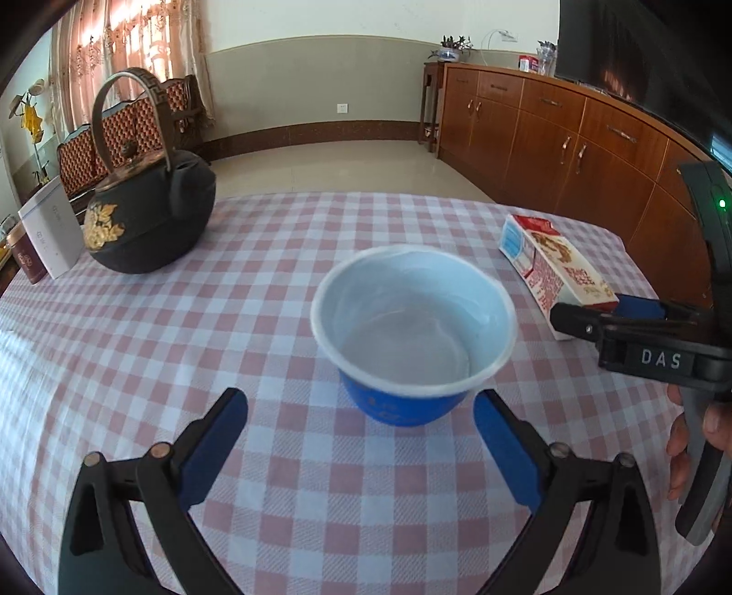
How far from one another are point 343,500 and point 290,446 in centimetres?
3.6

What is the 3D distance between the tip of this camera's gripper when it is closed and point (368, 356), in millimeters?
27

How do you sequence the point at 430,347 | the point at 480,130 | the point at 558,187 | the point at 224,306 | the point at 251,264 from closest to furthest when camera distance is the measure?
the point at 430,347 → the point at 224,306 → the point at 251,264 → the point at 558,187 → the point at 480,130

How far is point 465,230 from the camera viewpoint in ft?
0.804

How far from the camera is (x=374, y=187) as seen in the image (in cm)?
139.0

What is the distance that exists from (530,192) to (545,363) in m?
1.267

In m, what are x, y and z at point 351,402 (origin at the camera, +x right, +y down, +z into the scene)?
(-0.003, 0.046, 0.137)

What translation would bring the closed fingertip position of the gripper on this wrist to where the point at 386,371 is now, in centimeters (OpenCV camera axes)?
(1.6, -0.3, 1.8)

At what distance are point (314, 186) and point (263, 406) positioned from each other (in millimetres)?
1468

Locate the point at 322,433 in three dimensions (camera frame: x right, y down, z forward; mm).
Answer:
(-17, 58, 125)

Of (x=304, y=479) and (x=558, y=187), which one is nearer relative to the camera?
(x=304, y=479)

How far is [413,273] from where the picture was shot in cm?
14.0

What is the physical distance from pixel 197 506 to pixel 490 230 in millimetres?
312

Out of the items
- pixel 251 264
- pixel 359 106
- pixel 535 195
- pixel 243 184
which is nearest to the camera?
pixel 251 264

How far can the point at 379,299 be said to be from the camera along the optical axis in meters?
0.154

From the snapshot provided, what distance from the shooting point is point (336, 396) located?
139 mm

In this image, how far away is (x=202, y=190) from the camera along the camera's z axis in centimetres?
19.7

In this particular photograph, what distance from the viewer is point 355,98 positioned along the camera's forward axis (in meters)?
1.789

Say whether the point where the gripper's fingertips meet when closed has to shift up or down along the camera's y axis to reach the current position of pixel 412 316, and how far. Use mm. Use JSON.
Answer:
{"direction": "up", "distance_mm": 32}

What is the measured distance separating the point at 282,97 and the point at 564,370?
7.943ft

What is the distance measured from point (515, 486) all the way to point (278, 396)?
0.117 metres

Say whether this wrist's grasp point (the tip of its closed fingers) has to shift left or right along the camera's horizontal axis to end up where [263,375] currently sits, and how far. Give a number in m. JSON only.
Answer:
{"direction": "left", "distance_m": 0.052}

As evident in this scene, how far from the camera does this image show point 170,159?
0.156 meters

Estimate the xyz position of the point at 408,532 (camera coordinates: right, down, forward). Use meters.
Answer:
(0.022, 0.095, 0.092)

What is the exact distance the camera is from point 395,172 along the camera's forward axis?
1.548m

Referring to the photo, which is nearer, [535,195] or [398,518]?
[398,518]

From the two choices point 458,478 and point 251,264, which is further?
point 251,264
